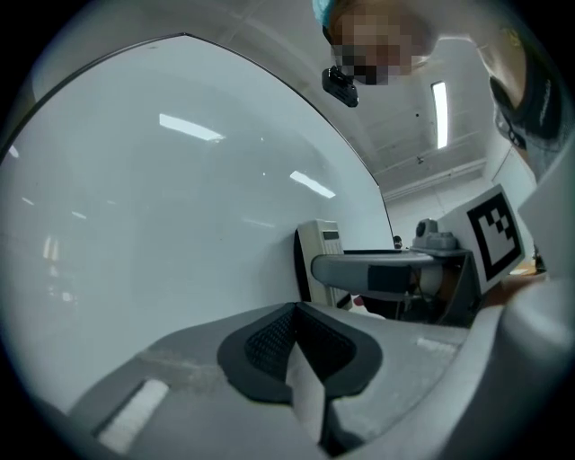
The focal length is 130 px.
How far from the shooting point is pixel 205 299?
9.9 centimetres

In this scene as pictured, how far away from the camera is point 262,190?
0.544ft

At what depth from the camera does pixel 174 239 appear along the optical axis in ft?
0.306

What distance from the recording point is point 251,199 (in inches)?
5.98

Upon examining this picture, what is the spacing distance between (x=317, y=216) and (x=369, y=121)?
8.766 feet

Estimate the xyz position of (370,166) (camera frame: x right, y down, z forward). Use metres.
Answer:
(1.711, -1.421, 2.511)

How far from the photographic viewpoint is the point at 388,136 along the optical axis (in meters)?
1.853

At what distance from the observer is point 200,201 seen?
114mm

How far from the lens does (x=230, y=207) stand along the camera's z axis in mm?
133

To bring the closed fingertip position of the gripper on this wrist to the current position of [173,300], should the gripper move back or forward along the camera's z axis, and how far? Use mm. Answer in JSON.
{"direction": "back", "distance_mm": 28}

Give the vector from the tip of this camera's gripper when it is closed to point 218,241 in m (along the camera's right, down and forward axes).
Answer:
(-0.076, -0.045, 0.009)

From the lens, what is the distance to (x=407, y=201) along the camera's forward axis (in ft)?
8.771

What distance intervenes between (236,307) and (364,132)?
2878 mm

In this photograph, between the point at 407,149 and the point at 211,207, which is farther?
the point at 407,149

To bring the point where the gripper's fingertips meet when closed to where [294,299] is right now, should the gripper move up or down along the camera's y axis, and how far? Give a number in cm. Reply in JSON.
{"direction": "down", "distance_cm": 3.2}

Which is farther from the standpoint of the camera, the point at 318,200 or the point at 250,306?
the point at 318,200

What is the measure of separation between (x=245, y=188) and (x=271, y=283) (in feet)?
0.374

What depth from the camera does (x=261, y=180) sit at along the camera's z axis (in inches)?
6.60

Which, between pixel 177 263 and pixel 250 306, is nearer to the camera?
pixel 177 263

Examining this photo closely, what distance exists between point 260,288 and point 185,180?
0.439 ft

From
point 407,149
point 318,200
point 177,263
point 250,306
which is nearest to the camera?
point 177,263

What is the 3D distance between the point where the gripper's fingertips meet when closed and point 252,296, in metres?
0.052

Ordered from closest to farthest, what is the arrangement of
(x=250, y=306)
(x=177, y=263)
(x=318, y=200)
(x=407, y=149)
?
(x=177, y=263)
(x=250, y=306)
(x=318, y=200)
(x=407, y=149)

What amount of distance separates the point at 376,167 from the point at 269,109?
3.196 m

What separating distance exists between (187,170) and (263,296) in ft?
0.502

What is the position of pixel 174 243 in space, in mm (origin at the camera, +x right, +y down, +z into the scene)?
(-97, 10, 92)

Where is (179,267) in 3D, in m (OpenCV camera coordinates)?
(-0.092, 0.029, 0.091)
